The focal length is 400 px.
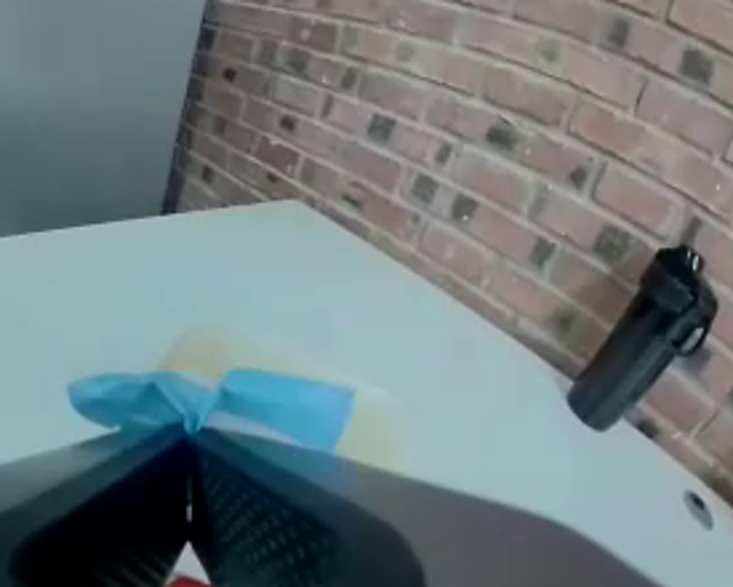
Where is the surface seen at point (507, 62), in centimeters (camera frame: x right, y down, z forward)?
(20.2, -28.5, 50.4)

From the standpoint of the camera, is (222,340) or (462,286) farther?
(462,286)

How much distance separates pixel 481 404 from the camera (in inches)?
17.07

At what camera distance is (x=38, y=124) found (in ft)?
1.48

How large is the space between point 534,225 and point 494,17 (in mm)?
273

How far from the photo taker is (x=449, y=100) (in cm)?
55.2

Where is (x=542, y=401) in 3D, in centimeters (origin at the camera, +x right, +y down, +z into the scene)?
(20.3, 12.2, 48.5)

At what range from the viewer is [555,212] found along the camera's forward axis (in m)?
0.54

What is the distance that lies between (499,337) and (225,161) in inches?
23.61

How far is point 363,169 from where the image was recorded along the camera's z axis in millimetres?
639

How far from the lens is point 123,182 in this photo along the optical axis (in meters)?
0.67

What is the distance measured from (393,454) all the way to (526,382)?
0.24 m

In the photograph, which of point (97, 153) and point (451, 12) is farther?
point (97, 153)

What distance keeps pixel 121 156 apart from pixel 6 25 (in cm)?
33.0

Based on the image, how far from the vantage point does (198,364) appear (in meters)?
0.30

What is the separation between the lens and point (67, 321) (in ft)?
0.86

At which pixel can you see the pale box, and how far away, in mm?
(361, 428), 336 mm

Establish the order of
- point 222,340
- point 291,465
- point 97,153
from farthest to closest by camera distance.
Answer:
1. point 97,153
2. point 222,340
3. point 291,465
